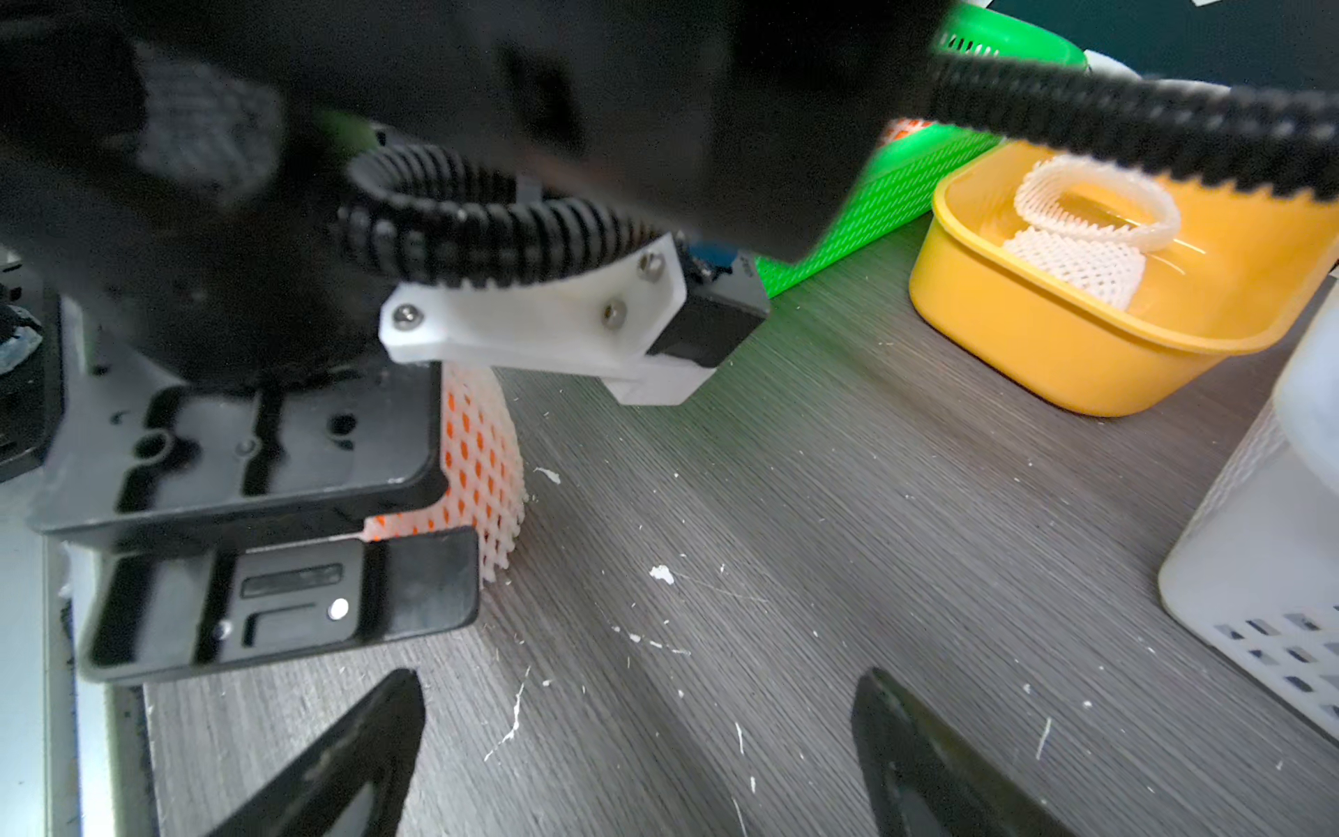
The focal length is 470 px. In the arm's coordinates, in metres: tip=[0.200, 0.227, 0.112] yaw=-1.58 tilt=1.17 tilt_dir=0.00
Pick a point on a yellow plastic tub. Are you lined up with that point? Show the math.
Yellow plastic tub: at (1043, 335)
Spot straight below the gripper: (652, 761)
Offset right in the picture ≈ 0.202 m
Offset up in the picture ≈ 0.168 m
Picture right, in the arm's axes = (cos(yaw), sin(yaw)) = (cos(-1.58), sin(-1.58)) = (-0.009, -1.000)
Picture up, in the arm's axes = (-sin(yaw), cos(yaw)) = (1.000, -0.009)
Move = offset right × picture right + offset up × picture up = 0.202 × (-0.009, -1.000) + 0.168 × (1.000, -0.009) = (0.166, -0.204) m
Target = tip + move = (0.200, 0.227) + (0.166, -0.204) = (0.366, 0.023) m
Length of the move = √(0.166² + (-0.204)²) = 0.263 m
Lined up (within 0.02 m)? 0.263 ≥ 0.02, so no
